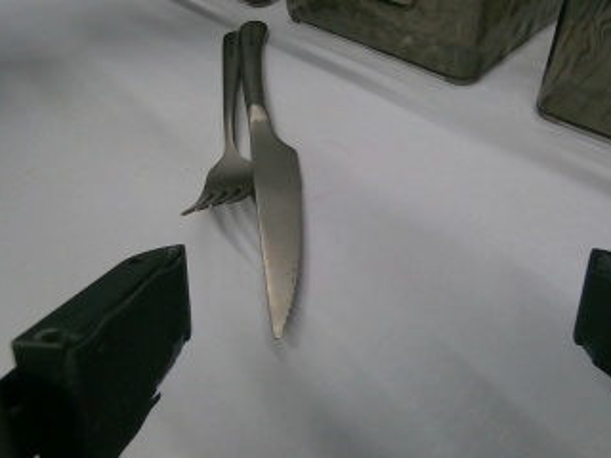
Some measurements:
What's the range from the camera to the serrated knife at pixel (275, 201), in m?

0.173

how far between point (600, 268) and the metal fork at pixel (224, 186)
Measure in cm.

14.8

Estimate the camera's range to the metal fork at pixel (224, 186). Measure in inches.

7.4

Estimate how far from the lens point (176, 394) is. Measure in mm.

133

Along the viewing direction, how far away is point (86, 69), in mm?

289

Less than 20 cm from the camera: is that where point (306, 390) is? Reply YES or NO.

YES

